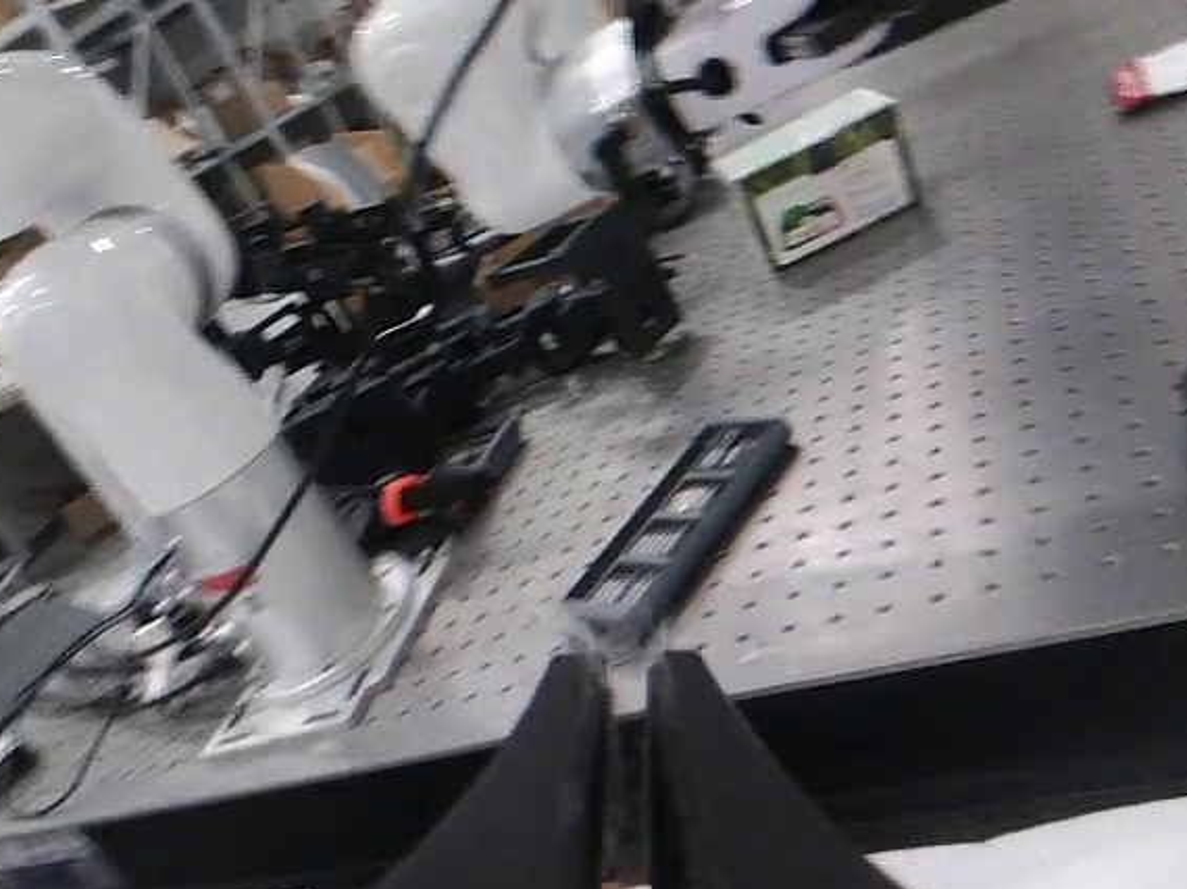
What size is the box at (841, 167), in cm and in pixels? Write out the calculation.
Actual size ≈ 14.3 cm
Edge pixels: (751, 213), (901, 138)
Apparent size = √((901 - 751)² + (213 - 138)²) = 168 px
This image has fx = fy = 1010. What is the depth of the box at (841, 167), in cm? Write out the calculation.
Distance = focal length · actual size / apparent size = 1010 · 14.3 / 168 = 86.0 cm
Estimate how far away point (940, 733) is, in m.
0.482
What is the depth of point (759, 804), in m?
0.084
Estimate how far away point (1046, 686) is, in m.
0.454
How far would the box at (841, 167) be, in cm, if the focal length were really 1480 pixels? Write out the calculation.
Distance = focal length · actual size / apparent size = 1480 · 14.3 / 168 = 126.0 cm
